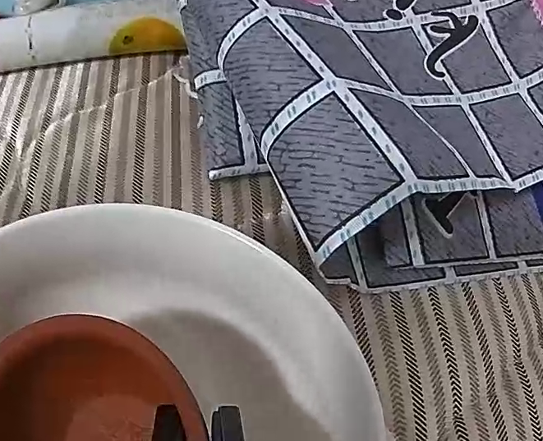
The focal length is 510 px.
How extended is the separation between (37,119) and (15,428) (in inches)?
6.46

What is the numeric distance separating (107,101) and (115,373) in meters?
0.157

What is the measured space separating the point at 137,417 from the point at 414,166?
10.2 cm

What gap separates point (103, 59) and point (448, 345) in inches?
8.54

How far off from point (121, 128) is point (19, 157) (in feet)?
0.161

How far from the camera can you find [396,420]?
6.03 inches

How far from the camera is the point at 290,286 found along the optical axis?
11.3 cm

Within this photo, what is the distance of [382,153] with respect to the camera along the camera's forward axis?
0.460ft

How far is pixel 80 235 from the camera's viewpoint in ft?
0.388

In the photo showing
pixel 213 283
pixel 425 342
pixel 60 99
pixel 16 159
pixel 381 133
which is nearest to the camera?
pixel 213 283

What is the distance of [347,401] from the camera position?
0.102 metres

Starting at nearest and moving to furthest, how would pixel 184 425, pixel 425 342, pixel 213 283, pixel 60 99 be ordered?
pixel 184 425 → pixel 213 283 → pixel 425 342 → pixel 60 99

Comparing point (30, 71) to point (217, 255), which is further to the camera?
point (30, 71)

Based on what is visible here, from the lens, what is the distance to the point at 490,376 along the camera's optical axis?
16.6 centimetres

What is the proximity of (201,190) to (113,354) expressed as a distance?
10.1 cm

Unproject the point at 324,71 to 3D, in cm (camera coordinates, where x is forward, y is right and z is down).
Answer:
(15.5, 1.7, -4.7)

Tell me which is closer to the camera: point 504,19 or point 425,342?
point 425,342

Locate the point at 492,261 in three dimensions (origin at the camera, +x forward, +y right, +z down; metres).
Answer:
(0.193, 0.091, 0.014)

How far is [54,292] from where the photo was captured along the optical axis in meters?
0.120

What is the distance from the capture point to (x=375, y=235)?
0.184 m

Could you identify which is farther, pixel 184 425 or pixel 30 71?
pixel 30 71

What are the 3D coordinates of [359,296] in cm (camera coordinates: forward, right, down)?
(17.9, 3.2, 2.7)

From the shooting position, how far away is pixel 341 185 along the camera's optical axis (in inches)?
5.58
